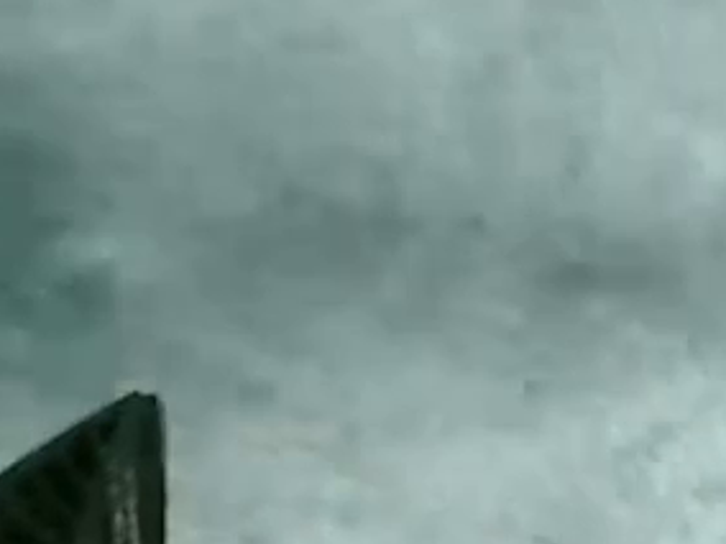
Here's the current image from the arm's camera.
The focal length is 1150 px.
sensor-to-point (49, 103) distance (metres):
0.116
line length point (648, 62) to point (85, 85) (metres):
0.059
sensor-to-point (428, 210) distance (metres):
0.126
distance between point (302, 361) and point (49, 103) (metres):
0.039
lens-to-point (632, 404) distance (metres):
0.135
